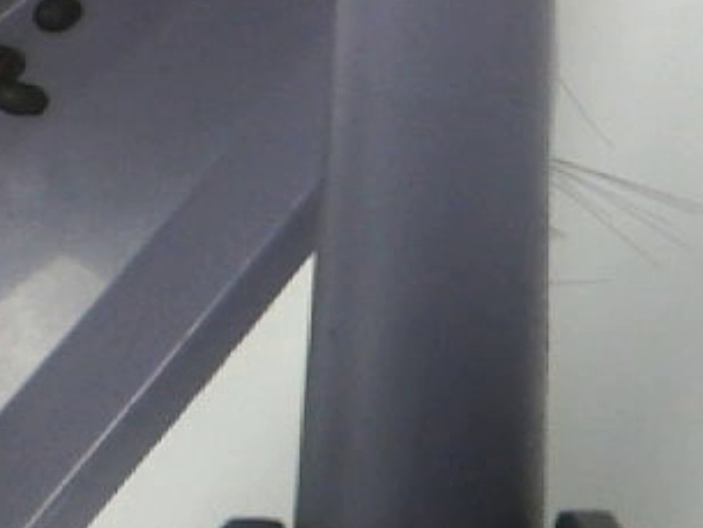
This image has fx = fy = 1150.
From the lens, point (434, 425) is about 108 millimetres away.
Looking through the camera, point (261, 197) is about 267 millimetres away.
Point (342, 171) and point (614, 130) differ in depth, and the closer of them is point (342, 171).
Looking through the camera, point (432, 10) is about 121 millimetres away.
The estimated distance from point (614, 130) to point (432, 10) is 167 millimetres.
The range from the camera to point (231, 416) is 263 millimetres.
The actual distance between point (261, 197) and point (231, 416) is close to 51 millimetres.
The depth at point (496, 328) is 112 millimetres.
